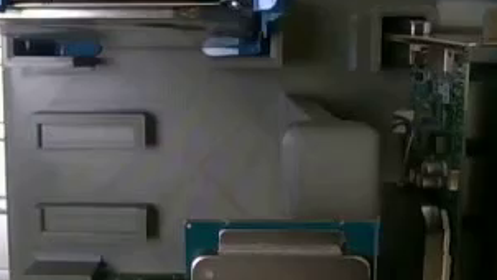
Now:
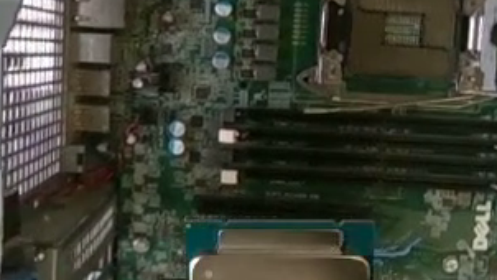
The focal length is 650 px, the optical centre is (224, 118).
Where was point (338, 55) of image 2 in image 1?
out of view
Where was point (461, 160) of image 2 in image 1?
out of view
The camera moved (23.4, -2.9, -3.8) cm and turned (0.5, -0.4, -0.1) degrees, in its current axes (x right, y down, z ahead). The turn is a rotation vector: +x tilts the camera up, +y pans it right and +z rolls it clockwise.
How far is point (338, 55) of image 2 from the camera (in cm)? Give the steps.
Match in image 1: out of view, so can't triangulate
Estimated depth ~ 33.7 cm
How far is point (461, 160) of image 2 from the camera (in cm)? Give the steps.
Match in image 1: out of view, so can't triangulate
Estimated depth ~ 34.0 cm
